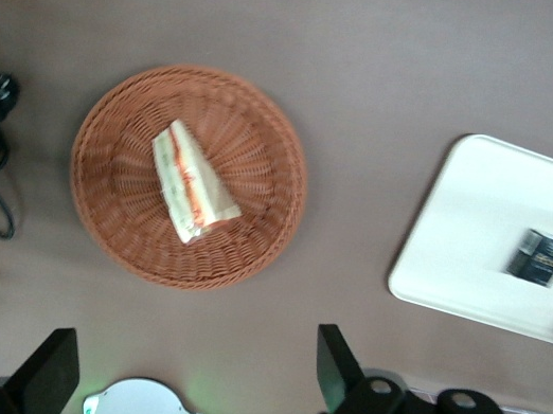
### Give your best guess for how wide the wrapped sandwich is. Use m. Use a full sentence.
The width across the wrapped sandwich works out to 0.069m.

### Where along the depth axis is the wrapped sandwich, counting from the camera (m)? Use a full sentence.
The wrapped sandwich is at a depth of 0.456m.

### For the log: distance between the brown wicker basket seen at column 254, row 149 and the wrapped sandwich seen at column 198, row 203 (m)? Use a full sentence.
Measured point to point, the brown wicker basket seen at column 254, row 149 and the wrapped sandwich seen at column 198, row 203 are 0.123m apart.

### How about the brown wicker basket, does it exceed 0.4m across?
No

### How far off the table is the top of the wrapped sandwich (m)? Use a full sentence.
The top of the wrapped sandwich is 0.127m above the table.

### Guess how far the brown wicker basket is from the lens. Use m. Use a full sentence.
In camera coordinates, the brown wicker basket has a depth of 0.537m.

